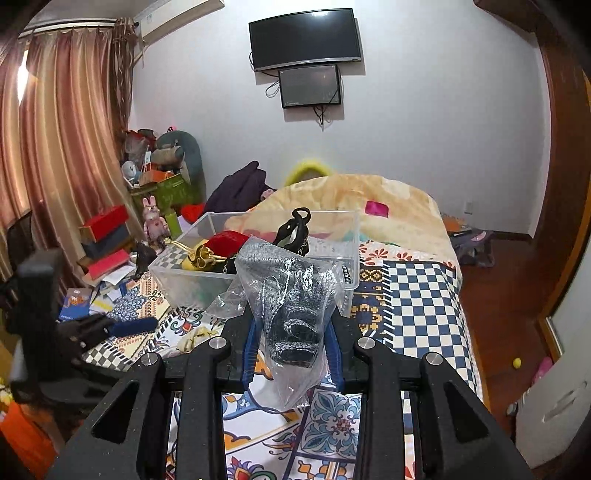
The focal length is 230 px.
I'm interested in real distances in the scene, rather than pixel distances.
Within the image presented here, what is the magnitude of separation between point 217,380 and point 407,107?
1.673m

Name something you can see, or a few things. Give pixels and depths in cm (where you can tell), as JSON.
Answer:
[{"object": "wooden floor", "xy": [506, 295]}, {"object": "cream quilt", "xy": [369, 196], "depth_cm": 78.2}, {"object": "clear plastic bin", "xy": [347, 236]}, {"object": "patterned bedspread", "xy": [417, 292], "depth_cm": 26.3}]

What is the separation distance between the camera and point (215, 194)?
1.003 meters

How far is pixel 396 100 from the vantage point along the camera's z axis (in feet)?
3.820

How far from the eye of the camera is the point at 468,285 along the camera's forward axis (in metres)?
1.052

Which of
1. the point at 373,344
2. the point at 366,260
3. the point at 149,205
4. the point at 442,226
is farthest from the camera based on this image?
the point at 149,205

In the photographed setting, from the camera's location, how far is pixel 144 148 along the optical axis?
158.1 cm

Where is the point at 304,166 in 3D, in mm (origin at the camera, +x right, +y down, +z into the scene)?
(110, -560, 1568)

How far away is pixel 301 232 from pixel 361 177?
681 mm

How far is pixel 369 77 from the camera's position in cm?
113.2

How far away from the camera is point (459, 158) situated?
1215 millimetres

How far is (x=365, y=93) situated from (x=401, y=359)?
63.13 inches

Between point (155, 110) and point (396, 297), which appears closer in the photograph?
point (396, 297)

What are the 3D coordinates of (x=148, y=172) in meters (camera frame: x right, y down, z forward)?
(-1.029, -0.529, 1.392)

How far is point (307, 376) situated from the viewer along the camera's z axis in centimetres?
10.1

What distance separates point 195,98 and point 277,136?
0.794 metres

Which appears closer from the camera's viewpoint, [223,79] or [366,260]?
[366,260]

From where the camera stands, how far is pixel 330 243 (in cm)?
35.0
